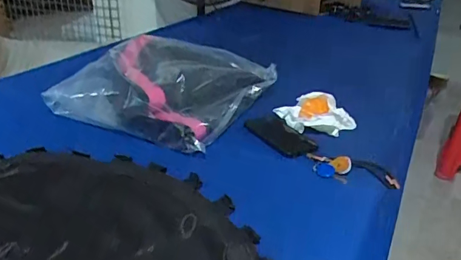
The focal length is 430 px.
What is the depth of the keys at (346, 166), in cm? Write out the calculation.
Edge pixels: (313, 167), (397, 179)
True span: about 14.6 cm
Span in pixels = sqrt((397 - 313)^2 + (179 - 167)^2) = 85 px
Depth = focal length * true span / span in pixels = 430 * 14.6 / 85 = 73.9 cm
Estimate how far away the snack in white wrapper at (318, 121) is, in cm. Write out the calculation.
Edge pixels: (272, 111), (354, 120)
True span: about 17.3 cm
Span in pixels = sqrt((354 - 272)^2 + (120 - 111)^2) = 82 px
Depth = focal length * true span / span in pixels = 430 * 17.3 / 82 = 90.7 cm
